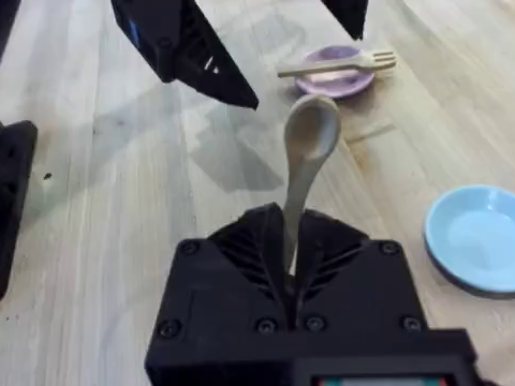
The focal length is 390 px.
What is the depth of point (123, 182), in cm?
34.7
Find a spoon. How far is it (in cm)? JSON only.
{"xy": [313, 124], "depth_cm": 17.4}
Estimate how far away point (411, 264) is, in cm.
26.4
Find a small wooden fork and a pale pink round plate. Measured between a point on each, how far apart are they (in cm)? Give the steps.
Small wooden fork: at (374, 60), depth ≈ 37.1 cm
Pale pink round plate: at (337, 85), depth ≈ 37.5 cm
Difference across the image ≈ 4.2 cm
Depth difference = 37.5 - 37.1 = 0.4 cm
Distance = sqrt(difference across the image^2 + depth difference^2) = sqrt(4.2^2 + 0.4^2) = 4.2 cm
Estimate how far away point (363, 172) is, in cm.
31.7
